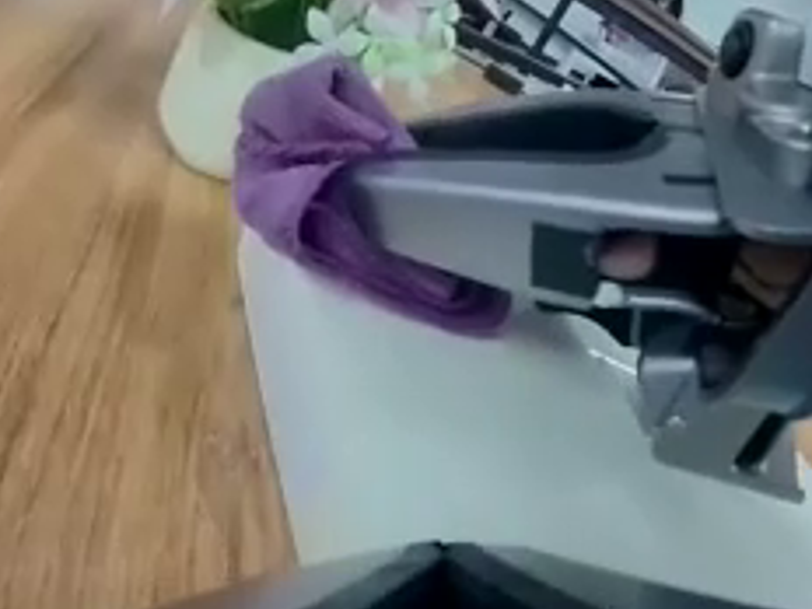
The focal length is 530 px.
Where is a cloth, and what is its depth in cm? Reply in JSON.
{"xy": [327, 180], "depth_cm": 15.2}
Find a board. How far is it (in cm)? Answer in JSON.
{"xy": [442, 432], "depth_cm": 14.5}
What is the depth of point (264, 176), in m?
0.155
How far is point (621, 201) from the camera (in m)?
0.116
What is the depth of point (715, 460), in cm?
15.9
